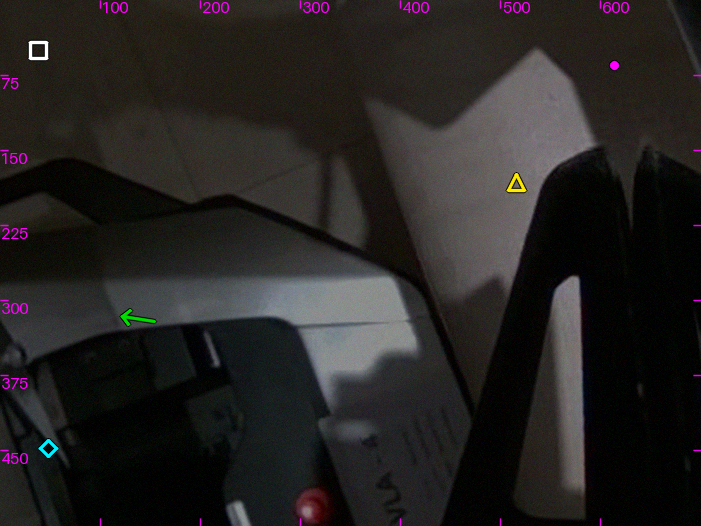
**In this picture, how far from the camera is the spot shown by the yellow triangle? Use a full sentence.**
The depth of the spot shown by the yellow triangle is 27.0 cm.

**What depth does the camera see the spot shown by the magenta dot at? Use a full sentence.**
The spot shown by the magenta dot lies at roughly 27.0 cm from the camera.

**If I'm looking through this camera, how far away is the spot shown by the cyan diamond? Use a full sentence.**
The distance from the camera to the spot shown by the cyan diamond is 48.2 cm.

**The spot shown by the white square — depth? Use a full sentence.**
The camera sees the spot shown by the white square at a depth of 118.4 cm.

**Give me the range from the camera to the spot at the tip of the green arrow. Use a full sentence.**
The distance between the lens and the spot at the tip of the green arrow is 84.7 cm.

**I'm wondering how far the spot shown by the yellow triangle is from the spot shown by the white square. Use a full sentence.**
A straight line from the spot shown by the white square to the spot shown by the yellow triangle would be 100.0 cm long.

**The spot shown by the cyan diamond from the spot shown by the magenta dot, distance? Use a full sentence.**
distance from the spot shown by the cyan diamond to the spot shown by the magenta dot is roughly 30.9 cm

